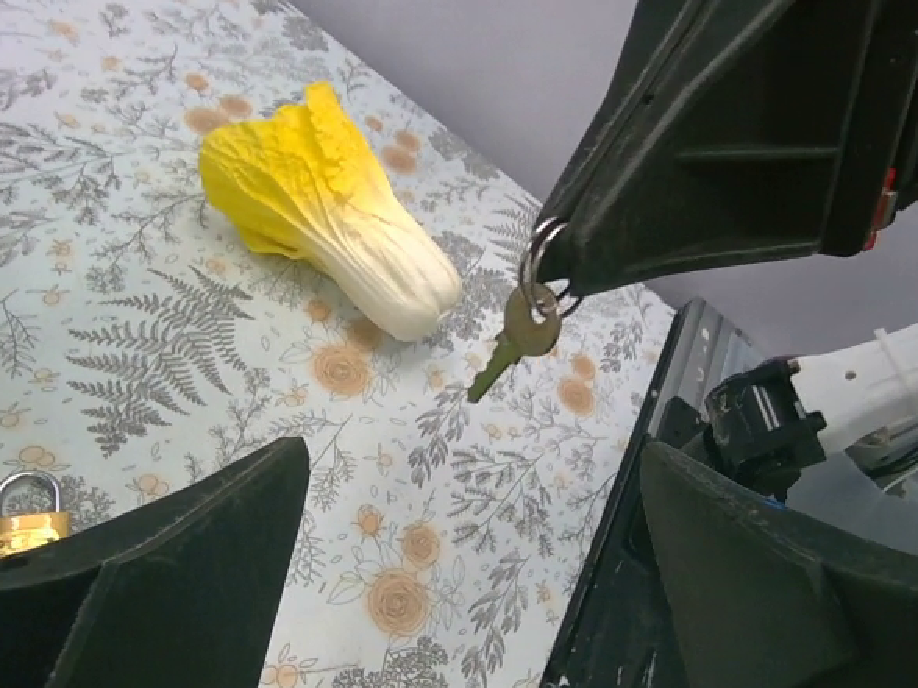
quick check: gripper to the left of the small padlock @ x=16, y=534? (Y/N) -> N.
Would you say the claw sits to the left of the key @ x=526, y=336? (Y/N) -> Y.
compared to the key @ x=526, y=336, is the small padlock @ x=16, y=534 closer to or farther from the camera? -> Farther.
